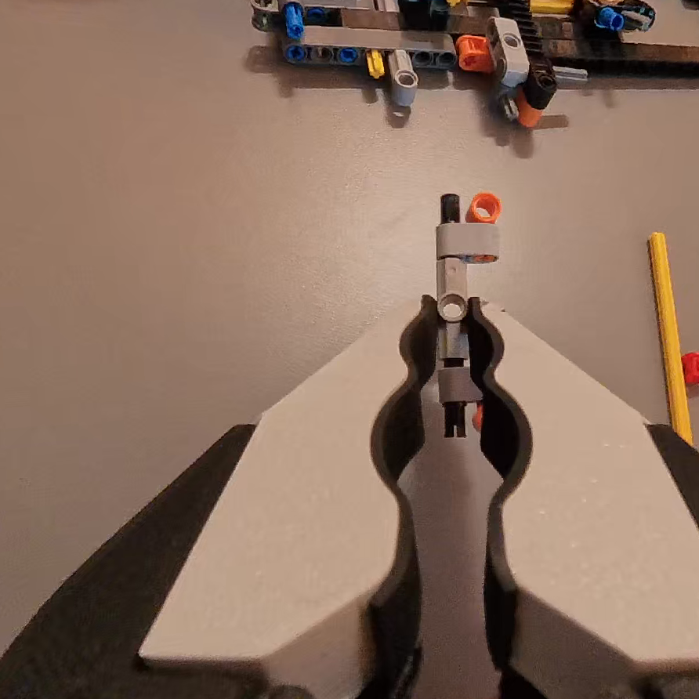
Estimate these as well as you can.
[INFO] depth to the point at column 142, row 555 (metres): 0.079
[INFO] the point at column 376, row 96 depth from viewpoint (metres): 0.207
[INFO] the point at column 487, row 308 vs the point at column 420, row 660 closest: point at column 487, row 308
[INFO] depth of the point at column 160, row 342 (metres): 0.172
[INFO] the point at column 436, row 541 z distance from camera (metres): 0.155
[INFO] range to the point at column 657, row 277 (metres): 0.184
